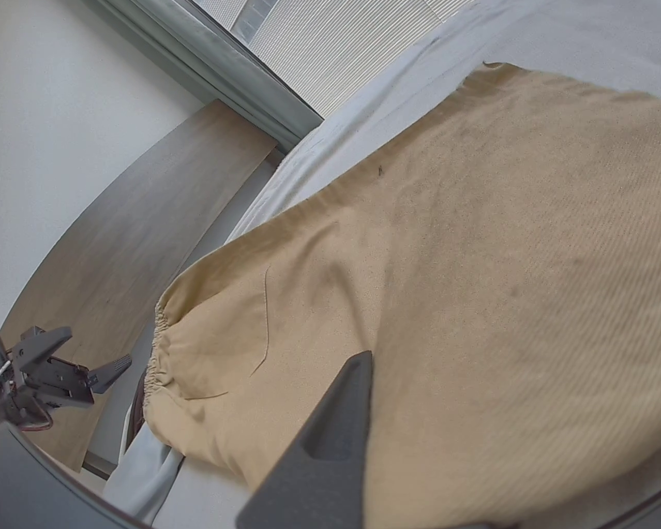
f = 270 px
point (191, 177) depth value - 988 mm
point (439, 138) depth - 161 mm
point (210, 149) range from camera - 1058 mm
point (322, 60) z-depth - 968 mm
